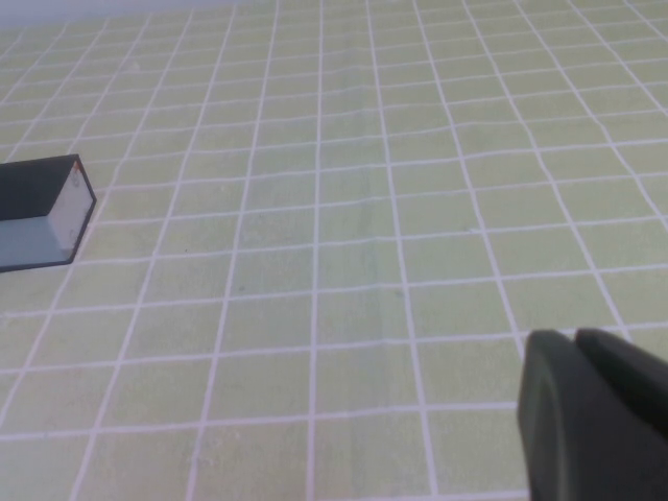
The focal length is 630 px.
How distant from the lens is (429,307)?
33.6 centimetres

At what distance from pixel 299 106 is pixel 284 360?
11.02 inches

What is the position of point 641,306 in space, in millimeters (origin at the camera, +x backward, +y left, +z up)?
(-318, -154, -21)

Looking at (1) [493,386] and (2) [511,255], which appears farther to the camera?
(2) [511,255]

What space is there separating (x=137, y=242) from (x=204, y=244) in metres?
0.04

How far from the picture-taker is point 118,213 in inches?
17.25

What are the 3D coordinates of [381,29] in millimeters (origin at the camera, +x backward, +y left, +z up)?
(-639, -50, 235)

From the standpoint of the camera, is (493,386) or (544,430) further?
(493,386)

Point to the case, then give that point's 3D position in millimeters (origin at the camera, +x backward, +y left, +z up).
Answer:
(42, 214), at (-373, 169, 29)

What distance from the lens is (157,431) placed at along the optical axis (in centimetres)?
29.6

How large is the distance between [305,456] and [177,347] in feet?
0.33

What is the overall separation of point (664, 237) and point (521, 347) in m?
0.12

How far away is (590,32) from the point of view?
574 millimetres

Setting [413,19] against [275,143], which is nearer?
[275,143]

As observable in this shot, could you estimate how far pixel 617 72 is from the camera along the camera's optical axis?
1.677 ft

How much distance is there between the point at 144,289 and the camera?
37.3 cm

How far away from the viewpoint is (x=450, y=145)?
1.500ft

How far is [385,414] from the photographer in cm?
28.7
